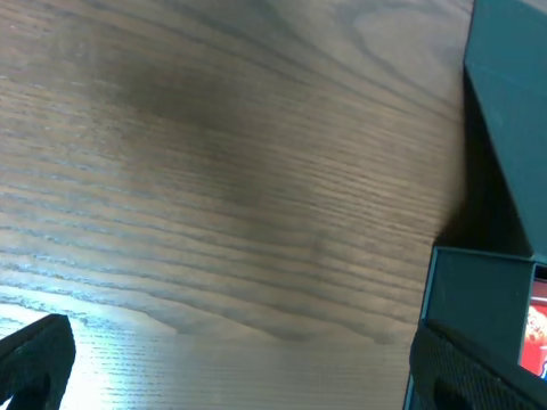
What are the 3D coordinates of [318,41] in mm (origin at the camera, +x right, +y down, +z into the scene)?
(34, -125, 285)

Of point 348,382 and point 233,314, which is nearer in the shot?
point 233,314

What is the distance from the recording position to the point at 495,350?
0.26 m

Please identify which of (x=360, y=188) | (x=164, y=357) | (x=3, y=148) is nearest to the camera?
(x=3, y=148)

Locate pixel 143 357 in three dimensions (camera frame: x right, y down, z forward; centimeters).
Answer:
(-8.7, 10.1, 23.7)

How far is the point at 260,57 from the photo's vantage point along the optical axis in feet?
0.88

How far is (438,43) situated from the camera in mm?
329

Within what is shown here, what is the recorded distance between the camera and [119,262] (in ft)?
0.76

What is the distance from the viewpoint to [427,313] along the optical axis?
1.052ft

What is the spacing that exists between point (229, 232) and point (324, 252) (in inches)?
3.03

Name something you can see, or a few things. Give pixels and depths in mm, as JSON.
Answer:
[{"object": "container", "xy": [532, 136], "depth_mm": 326}]

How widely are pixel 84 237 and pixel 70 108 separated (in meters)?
0.08

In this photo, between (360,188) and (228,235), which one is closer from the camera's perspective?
(228,235)

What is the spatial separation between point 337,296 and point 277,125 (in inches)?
5.48

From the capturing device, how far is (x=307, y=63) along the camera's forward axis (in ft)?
0.92

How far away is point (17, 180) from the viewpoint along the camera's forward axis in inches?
8.21

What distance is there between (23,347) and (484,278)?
0.29 meters

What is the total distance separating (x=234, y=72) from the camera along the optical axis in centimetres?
26.0
